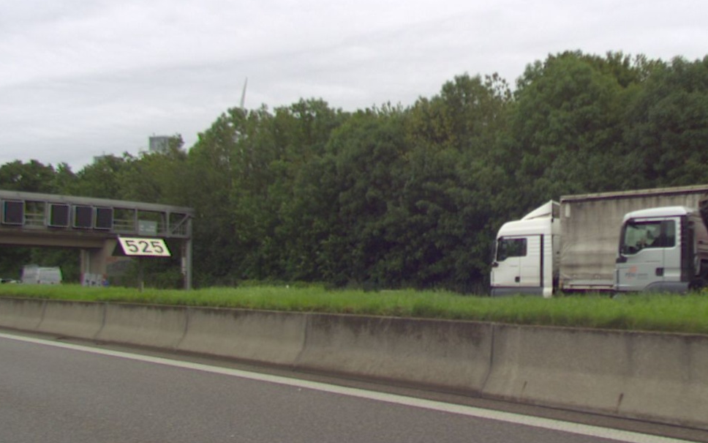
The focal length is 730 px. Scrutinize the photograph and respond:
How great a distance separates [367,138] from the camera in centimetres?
5607

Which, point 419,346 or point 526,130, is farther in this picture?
point 526,130

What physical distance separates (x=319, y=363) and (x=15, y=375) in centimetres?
473

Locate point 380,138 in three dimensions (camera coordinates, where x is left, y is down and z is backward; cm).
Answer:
(-209, -602, -5534)

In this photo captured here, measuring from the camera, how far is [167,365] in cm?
1207

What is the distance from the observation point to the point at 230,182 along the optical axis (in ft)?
256

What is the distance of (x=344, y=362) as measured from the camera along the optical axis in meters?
9.81

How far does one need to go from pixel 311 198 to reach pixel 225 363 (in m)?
47.2

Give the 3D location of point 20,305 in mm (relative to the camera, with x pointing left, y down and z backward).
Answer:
(8395, 2124, -19986)

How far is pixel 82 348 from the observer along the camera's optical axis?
15.6 m

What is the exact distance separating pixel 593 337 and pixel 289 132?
6466 centimetres

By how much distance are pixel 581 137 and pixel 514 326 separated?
133ft

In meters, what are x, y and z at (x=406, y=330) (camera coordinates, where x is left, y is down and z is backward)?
(-0.66, 1.33, -9.16)

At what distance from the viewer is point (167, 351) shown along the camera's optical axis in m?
13.3

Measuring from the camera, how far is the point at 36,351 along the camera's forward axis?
49.3 ft

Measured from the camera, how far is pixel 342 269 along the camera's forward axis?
59.3m

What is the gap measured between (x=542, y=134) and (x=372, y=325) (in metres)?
36.2

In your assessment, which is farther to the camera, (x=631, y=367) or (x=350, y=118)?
(x=350, y=118)

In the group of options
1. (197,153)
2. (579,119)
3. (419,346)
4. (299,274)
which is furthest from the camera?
(197,153)

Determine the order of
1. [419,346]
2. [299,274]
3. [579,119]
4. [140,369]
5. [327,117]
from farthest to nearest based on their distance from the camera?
1. [327,117]
2. [299,274]
3. [579,119]
4. [140,369]
5. [419,346]

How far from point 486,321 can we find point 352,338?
2188 millimetres

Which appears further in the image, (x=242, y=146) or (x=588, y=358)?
(x=242, y=146)

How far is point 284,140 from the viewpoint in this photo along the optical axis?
68804 mm
